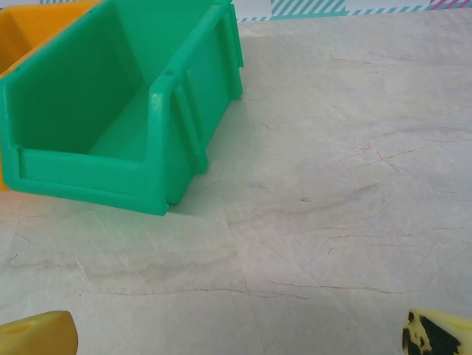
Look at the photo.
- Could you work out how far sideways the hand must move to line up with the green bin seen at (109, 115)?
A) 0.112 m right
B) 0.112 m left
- B
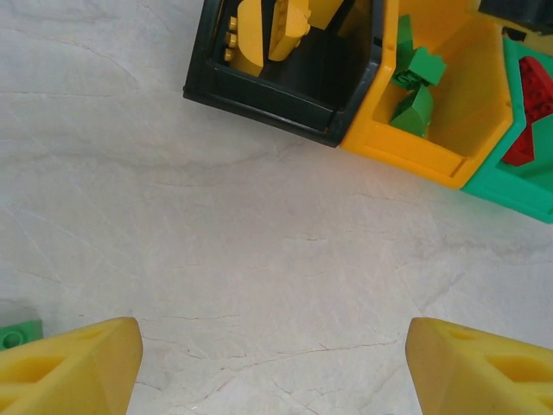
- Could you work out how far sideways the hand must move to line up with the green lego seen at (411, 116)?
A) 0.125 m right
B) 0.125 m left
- A
